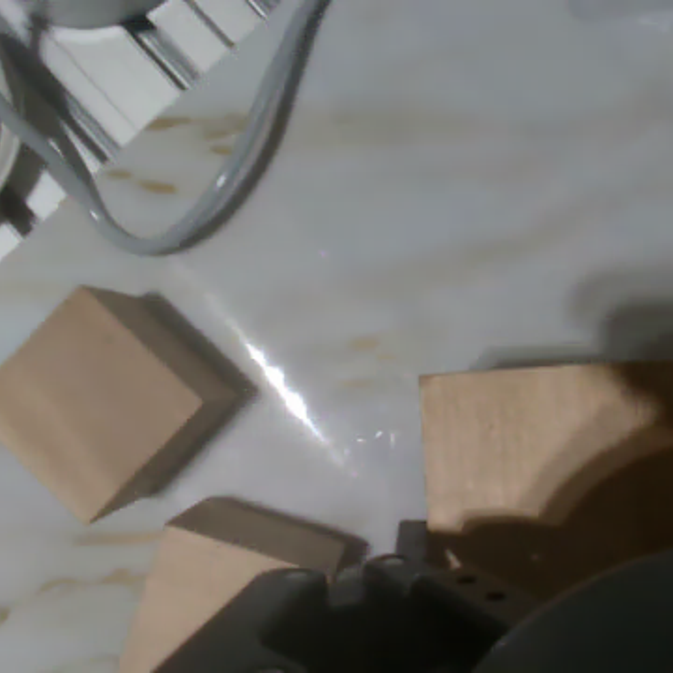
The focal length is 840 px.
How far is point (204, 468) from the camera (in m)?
0.347
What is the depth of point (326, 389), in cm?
34.7
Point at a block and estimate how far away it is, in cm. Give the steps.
Pixel: (103, 400)
Endpoints: (34, 474), (172, 332)
Size in the image = sqrt((172 - 34)**2 + (474 - 332)**2) = 198 px
Actual size ~ 7.2 cm
Depth = focal length * actual size / size in the image = 840 * 7.2 / 198 = 30.5 cm
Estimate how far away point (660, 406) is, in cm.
16.3
